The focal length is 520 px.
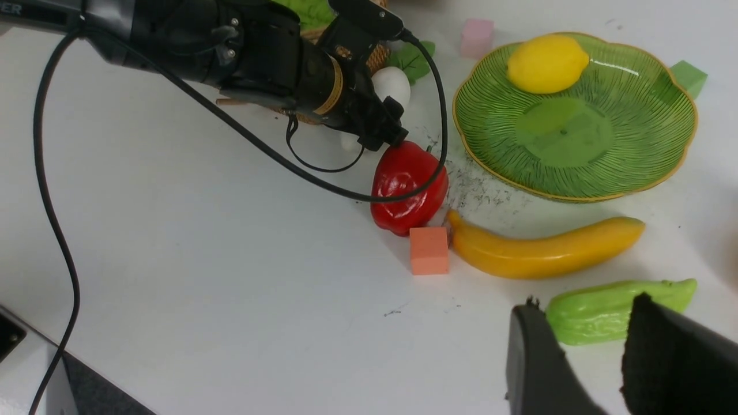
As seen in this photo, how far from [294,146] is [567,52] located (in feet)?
1.093

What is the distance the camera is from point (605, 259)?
490 millimetres

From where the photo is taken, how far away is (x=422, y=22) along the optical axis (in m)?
0.748

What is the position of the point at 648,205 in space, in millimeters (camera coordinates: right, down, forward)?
(272, -12, 532)

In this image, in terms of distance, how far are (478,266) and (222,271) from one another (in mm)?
264

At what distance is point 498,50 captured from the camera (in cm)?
63.5

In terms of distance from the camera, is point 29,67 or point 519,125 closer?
point 519,125

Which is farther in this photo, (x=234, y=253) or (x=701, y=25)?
(x=701, y=25)

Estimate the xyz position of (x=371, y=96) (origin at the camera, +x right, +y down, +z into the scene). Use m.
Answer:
(-0.008, -0.115, 0.499)

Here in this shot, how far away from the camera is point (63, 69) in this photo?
0.789 m

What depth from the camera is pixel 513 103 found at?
628 mm

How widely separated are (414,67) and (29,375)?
0.546 meters

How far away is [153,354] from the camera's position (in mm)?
510

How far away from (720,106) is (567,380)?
64.0 centimetres

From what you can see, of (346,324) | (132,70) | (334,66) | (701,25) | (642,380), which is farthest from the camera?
(132,70)

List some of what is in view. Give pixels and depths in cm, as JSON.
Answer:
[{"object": "gourd", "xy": [611, 308], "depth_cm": 43.0}]

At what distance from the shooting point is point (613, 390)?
17.12 inches

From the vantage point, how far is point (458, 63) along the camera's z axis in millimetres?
690
